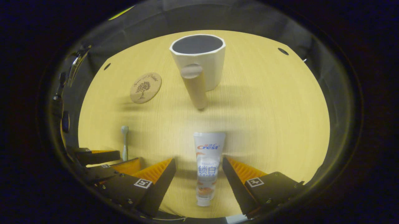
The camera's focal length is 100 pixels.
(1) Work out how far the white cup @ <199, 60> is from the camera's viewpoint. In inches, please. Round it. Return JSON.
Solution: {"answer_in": 4}
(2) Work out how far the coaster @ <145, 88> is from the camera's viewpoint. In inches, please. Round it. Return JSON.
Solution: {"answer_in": 8}
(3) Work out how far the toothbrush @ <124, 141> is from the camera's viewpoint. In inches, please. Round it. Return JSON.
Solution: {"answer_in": 6}
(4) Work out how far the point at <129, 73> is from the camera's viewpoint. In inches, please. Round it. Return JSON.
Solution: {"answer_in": 9}
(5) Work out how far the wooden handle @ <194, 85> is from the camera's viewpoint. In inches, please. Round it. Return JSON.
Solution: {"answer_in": 4}
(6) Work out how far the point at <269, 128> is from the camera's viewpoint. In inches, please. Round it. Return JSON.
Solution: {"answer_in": 6}
